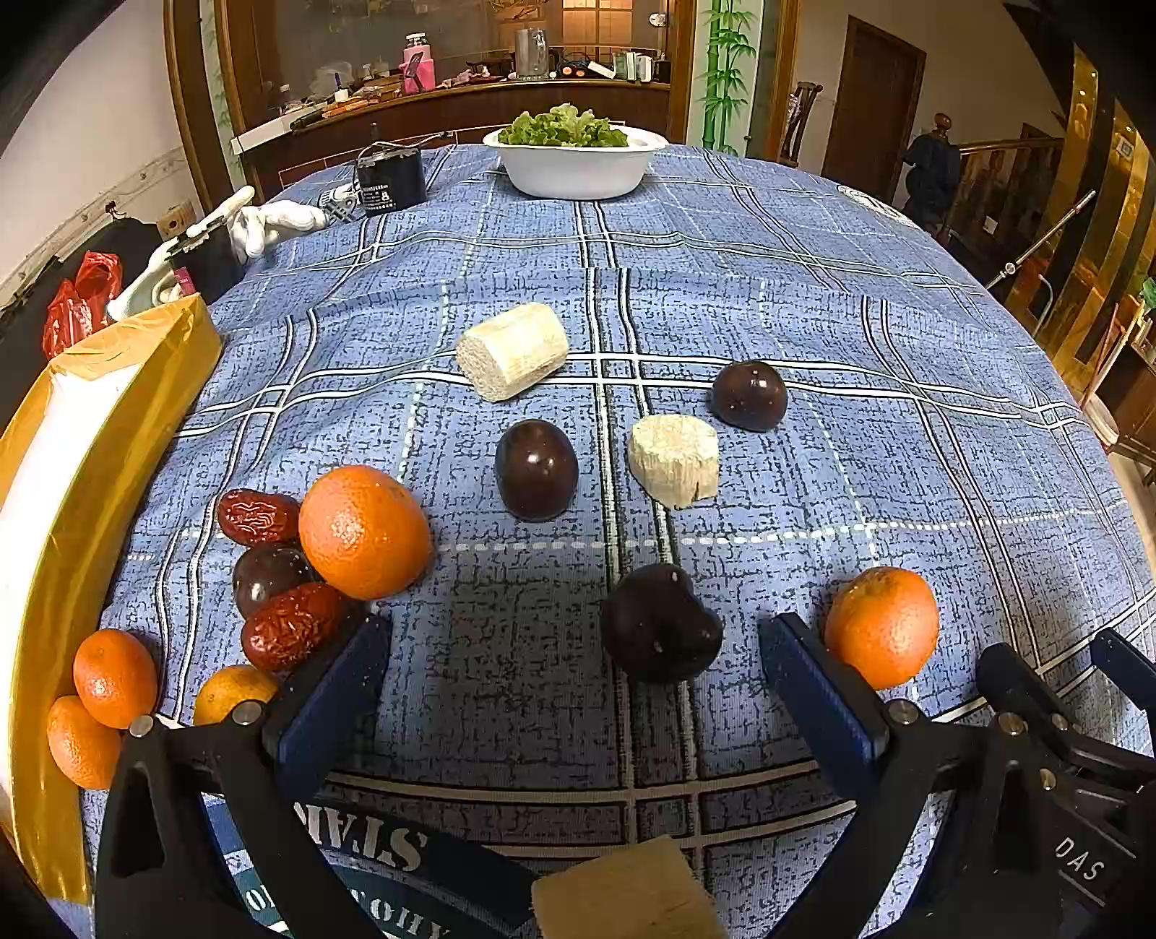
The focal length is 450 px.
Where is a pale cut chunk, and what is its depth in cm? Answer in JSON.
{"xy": [673, 460], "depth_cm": 12.4}
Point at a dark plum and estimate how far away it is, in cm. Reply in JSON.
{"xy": [660, 622], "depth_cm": 9.2}
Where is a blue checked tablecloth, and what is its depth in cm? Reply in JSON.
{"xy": [830, 304], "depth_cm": 19.7}
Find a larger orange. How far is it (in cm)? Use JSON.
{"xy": [363, 531], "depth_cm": 9.4}
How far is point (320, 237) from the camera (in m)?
0.256
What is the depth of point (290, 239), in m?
0.259
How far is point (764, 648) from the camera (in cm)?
10.3
